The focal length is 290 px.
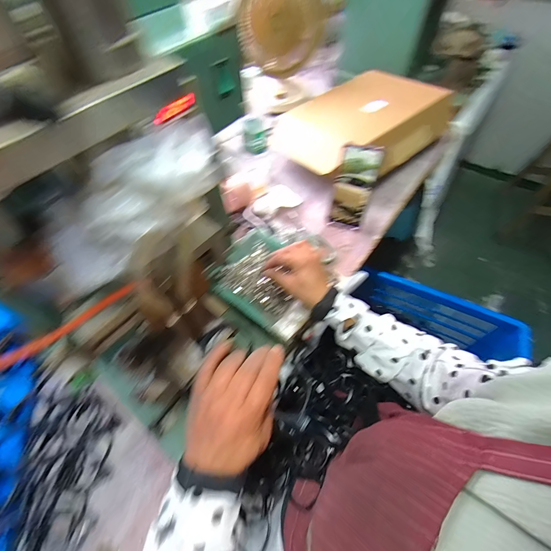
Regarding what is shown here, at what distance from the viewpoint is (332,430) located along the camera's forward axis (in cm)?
45.8

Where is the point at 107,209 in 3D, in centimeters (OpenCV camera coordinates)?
(-7.7, -3.0, 13.1)

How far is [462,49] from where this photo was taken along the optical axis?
32.95 inches

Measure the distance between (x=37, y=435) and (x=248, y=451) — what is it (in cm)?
36.0

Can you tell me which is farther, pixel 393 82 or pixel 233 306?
pixel 393 82

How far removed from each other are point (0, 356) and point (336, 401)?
469 millimetres

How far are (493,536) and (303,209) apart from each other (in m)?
0.616

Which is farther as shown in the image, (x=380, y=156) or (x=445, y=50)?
(x=445, y=50)

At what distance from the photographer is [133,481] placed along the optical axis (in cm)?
38.7

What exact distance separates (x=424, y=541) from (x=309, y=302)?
27.5 centimetres

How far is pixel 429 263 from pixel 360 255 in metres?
1.120

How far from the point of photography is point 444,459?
22.8 cm

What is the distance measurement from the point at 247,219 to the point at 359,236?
24.8cm

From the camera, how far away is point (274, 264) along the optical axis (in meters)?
0.451

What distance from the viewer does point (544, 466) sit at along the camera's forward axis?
18.7 centimetres

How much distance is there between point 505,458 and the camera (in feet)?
0.670

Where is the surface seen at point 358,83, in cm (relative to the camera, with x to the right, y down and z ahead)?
(26.5, -61.3, 91.2)

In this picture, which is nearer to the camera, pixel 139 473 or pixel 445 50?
pixel 139 473

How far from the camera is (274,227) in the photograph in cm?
59.9

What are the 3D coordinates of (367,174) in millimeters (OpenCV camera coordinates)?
(184, -201, 570)

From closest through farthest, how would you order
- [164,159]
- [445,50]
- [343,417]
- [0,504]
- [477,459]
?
[164,159] < [477,459] < [0,504] < [343,417] < [445,50]

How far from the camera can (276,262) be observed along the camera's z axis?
1.468 feet

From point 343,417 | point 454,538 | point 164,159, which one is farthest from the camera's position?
point 343,417
